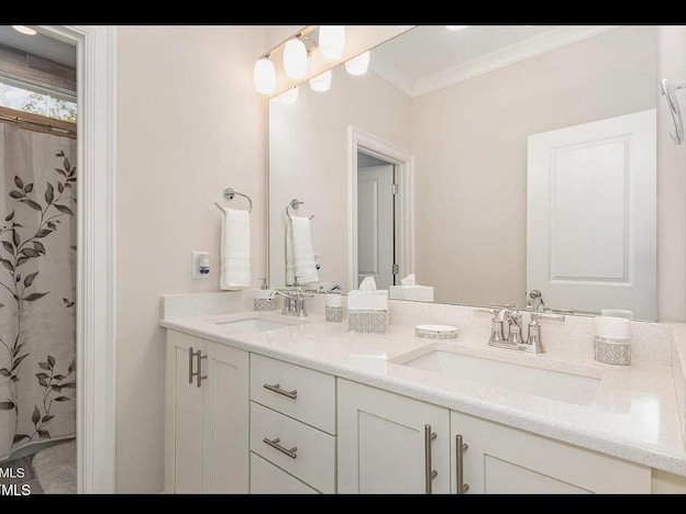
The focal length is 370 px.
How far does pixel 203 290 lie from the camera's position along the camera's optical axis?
170 cm

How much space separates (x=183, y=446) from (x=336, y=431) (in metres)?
0.86

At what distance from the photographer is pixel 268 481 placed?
3.51ft

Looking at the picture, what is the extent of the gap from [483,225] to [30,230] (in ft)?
7.36

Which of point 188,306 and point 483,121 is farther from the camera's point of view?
point 188,306

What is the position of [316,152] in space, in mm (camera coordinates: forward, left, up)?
(1811, 133, 520)

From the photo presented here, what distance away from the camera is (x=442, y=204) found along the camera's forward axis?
136 cm

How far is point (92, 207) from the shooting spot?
1.37 m

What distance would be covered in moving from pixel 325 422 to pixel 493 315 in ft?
2.00

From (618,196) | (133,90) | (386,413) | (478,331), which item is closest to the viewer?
(386,413)

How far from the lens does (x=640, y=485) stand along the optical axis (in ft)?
1.78

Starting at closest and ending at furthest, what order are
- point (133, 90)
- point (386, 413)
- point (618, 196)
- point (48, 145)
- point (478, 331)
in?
point (386, 413) < point (618, 196) < point (478, 331) < point (133, 90) < point (48, 145)

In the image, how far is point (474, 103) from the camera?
128cm

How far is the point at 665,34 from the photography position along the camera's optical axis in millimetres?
962

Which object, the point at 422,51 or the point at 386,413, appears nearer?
the point at 386,413

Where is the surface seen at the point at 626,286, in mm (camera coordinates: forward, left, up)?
(1012, -780, -80)

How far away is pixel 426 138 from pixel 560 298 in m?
0.73

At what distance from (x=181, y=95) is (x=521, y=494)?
5.99 ft

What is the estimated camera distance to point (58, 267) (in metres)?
2.02

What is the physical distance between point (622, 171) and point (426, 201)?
600 mm

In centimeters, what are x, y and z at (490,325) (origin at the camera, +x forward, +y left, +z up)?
(120, -48, -22)

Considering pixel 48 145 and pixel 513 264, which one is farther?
pixel 48 145

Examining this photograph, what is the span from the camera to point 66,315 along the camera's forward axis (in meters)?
2.05
